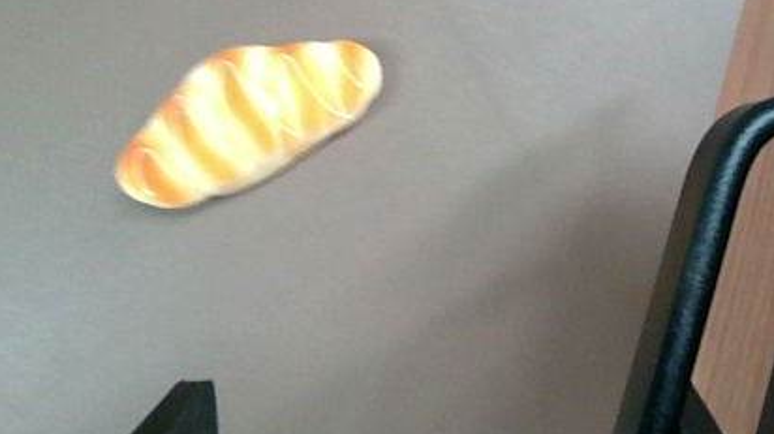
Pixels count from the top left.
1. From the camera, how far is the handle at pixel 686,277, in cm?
12.4 cm
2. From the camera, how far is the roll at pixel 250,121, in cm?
34.4 cm
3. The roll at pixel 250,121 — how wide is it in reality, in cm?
6.5 cm
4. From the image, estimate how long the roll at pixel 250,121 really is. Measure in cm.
13.0 cm
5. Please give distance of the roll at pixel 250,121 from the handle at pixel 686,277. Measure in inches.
10.4 in
